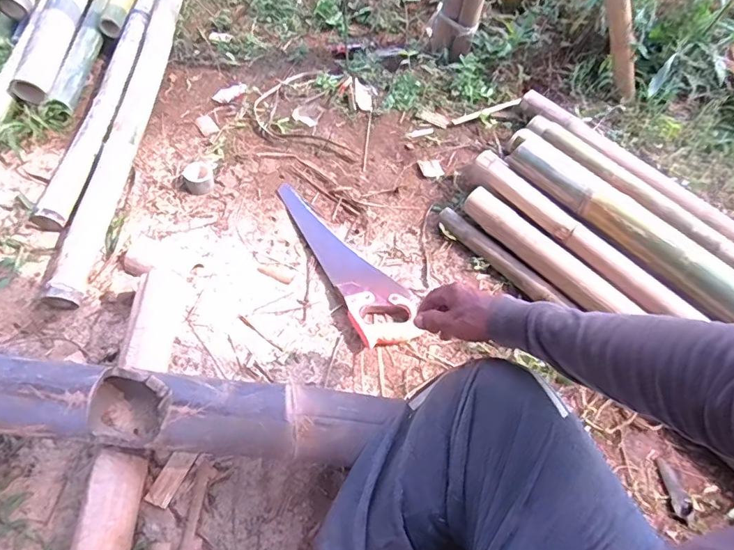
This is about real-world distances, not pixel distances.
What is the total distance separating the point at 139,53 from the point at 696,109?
1452 mm

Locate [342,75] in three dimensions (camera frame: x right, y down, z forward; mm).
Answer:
(-69, -560, 1333)

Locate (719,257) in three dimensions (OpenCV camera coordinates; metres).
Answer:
(0.652, -0.033, 0.903)

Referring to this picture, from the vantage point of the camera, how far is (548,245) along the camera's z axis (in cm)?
91.7

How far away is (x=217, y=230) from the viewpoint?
1006mm

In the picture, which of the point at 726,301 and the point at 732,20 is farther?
the point at 732,20

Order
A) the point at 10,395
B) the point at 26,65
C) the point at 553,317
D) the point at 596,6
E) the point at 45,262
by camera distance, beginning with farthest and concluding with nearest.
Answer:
the point at 596,6
the point at 26,65
the point at 45,262
the point at 10,395
the point at 553,317

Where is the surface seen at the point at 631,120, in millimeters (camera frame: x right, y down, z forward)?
(691, -404, 1269)

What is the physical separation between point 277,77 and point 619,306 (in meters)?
1.053

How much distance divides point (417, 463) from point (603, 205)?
642 millimetres

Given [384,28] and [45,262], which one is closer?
[45,262]

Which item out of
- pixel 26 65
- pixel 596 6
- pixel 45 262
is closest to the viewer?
pixel 45 262

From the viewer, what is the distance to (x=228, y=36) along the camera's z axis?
1.431 meters

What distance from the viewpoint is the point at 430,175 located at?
1.132 m

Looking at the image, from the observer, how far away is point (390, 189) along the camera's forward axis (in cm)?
110.1

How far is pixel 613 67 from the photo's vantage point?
1.287 meters

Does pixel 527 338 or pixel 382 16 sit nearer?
pixel 527 338

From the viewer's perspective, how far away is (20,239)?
961 millimetres

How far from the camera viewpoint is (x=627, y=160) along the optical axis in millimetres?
1108

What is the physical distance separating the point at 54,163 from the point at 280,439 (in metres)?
0.952

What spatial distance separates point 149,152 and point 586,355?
106.0cm

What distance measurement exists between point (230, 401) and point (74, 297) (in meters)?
0.439

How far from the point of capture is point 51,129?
1.160 m
